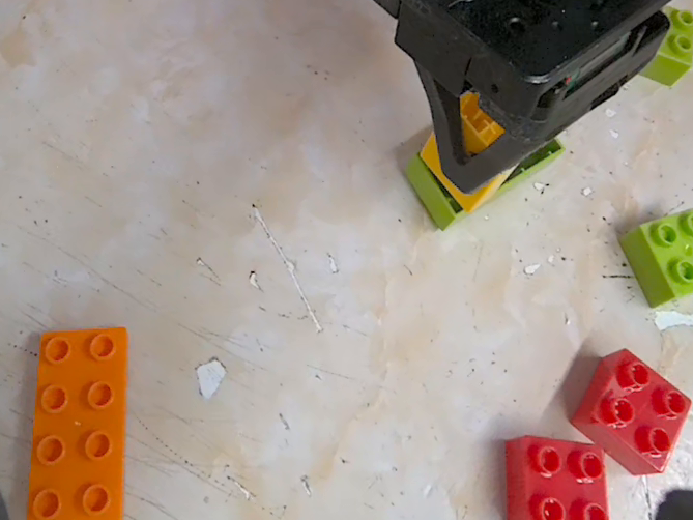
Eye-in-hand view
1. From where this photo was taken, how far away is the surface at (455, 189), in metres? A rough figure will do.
0.29 m
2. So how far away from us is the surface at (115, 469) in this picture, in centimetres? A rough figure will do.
26 cm
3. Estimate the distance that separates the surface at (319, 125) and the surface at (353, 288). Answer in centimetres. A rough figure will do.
7 cm
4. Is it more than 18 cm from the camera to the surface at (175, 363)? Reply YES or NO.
YES
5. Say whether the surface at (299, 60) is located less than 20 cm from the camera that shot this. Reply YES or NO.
NO
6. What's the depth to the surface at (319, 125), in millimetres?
321 mm
